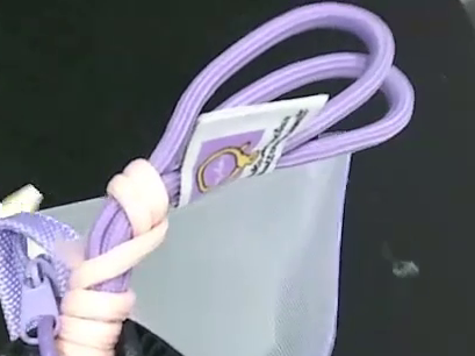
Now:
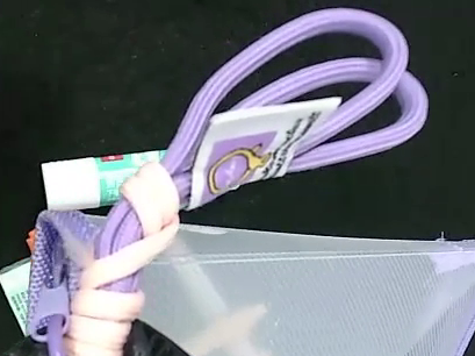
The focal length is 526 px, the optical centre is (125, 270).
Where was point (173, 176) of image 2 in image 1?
moved
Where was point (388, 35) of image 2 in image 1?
moved
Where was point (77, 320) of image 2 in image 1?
moved
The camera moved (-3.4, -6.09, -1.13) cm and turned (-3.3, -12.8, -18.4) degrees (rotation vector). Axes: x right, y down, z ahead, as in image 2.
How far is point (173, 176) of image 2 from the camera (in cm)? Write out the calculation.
Match in image 1: it moved, so can't triangulate
Depth by eye ≈ 12.0 cm
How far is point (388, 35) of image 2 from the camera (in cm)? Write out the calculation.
Match in image 1: it moved, so can't triangulate
Depth by eye ≈ 13.5 cm
